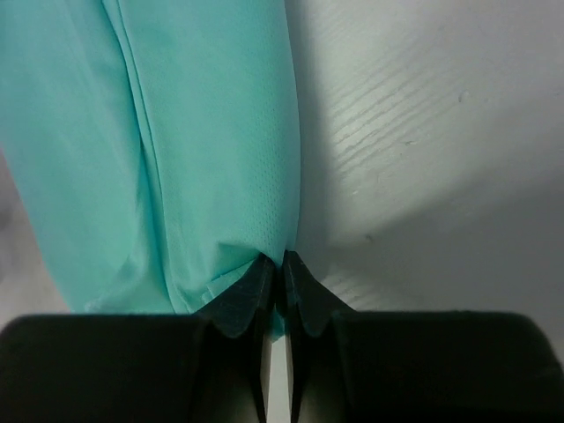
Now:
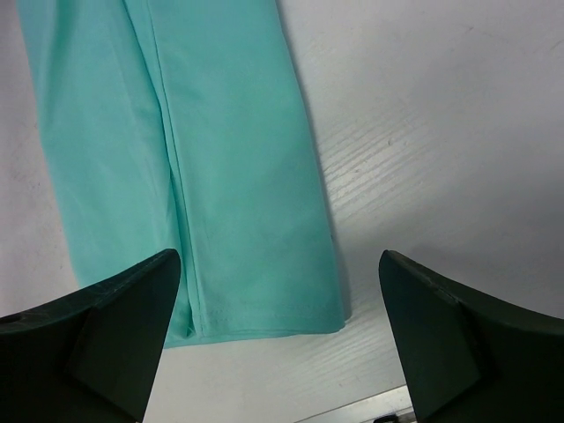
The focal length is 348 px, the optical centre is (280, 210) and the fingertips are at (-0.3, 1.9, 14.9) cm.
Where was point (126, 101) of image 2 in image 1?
[81, 53]
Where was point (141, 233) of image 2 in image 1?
[115, 223]
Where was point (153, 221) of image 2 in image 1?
[128, 209]
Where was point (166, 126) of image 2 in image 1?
[133, 84]
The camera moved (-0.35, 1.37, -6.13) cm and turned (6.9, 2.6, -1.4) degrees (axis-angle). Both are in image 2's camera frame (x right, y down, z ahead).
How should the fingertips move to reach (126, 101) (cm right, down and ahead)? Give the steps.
In image 1: (81, 53)
Lens distortion: small
With the camera's turn undone = (81, 53) rotated by (-6.9, -2.6, 1.4) degrees = (73, 93)
Disparity in x = 73 - 126 = -53 px
Pixels from centre = 73 - 280 = -207 px
Depth = (focal length * move right - pixels from centre * move ahead) / disparity = (348 * (-0.35) - (-207) * (-6.13)) / (-53) = (-121.8 - 1268.91) / (-53) = -1390.71 / (-53) = 26.2 cm
Right of the camera = (x - centre x) * depth / focal length = (126 - 280) * 26.2 / 348 = -11.6 cm
Down from the camera = (y - centre y) * depth / focal length = (101 - 210) * 26.2 / 348 = -8.2 cm
From the fingertips = (right, down, depth) - fingertips = (-11.6, -8.2, 26.2) - (-0.3, 1.9, 14.9) = (-11.3, -10.1, 11.3) cm
Between the fingers? no
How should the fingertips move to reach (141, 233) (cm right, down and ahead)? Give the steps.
In image 1: (115, 223)
Lens distortion: small
With the camera's turn undone = (115, 223) rotated by (-6.9, -2.6, 1.4) degrees = (92, 262)
Disparity in x = 92 - 141 = -49 px
Pixels from centre = 92 - 280 = -188 px
Depth = (focal length * move right - pixels from centre * move ahead) / disparity = (348 * (-0.35) - (-188) * (-6.13)) / (-49) = (-121.8 - 1152.44) / (-49) = -1274.24 / (-49) = 26.0 cm
Right of the camera = (x - centre x) * depth / focal length = (141 - 280) * 26.0 / 348 = -10.4 cm
Down from the camera = (y - centre y) * depth / focal length = (233 - 210) * 26.0 / 348 = 1.7 cm
From the fingertips = (right, down, depth) - fingertips = (-10.4, 1.7, 26.0) - (-0.3, 1.9, 14.9) = (-10.1, -0.2, 11.1) cm
Between the fingers? no
